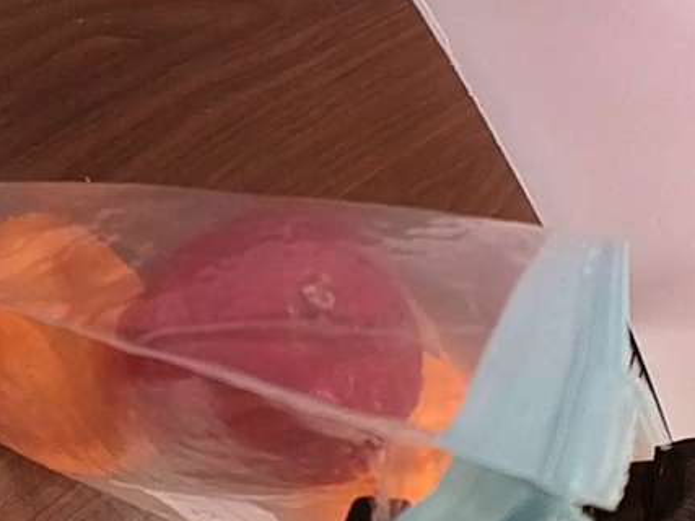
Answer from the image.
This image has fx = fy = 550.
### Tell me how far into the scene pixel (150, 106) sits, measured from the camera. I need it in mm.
Maybe 271 mm.

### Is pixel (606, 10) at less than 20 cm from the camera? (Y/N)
N.

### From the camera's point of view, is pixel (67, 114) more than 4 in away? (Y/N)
Y.

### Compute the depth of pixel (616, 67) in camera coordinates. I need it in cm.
Around 44.3 cm.

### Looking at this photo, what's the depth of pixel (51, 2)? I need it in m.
Somewhere near 0.242 m.

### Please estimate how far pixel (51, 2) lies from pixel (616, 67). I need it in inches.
The distance is about 18.0 in.

